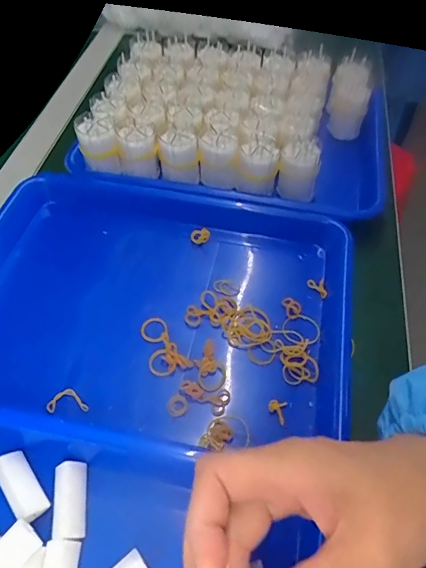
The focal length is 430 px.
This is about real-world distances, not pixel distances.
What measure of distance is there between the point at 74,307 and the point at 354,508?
0.961 feet

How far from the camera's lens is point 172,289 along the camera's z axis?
39.2 centimetres

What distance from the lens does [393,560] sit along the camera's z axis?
17.6cm

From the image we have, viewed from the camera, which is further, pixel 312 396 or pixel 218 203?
pixel 218 203

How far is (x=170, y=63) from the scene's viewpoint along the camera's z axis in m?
0.494

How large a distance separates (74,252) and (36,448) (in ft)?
0.623

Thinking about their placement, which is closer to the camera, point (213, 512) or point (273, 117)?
point (213, 512)

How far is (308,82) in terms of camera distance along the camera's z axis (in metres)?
0.472

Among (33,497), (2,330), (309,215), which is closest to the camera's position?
(33,497)

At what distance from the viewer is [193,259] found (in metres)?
0.411

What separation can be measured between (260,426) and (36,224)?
0.291 m

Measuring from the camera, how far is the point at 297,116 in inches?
17.15

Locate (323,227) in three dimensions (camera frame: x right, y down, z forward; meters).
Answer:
(0.106, -0.054, 0.410)

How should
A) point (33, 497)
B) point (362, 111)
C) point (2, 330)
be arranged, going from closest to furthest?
point (33, 497), point (2, 330), point (362, 111)

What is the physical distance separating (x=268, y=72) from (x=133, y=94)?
0.151 m

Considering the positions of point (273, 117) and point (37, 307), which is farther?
point (273, 117)

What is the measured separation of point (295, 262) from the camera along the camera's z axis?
0.410m

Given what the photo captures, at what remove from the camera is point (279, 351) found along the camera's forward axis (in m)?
0.347

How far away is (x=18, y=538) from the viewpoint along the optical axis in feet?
0.835

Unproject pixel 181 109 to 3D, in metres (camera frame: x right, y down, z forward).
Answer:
(-0.032, -0.180, 0.443)

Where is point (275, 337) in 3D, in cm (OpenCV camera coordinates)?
(5.2, 4.4, 35.5)

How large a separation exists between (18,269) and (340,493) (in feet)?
1.129

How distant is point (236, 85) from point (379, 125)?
16.3cm
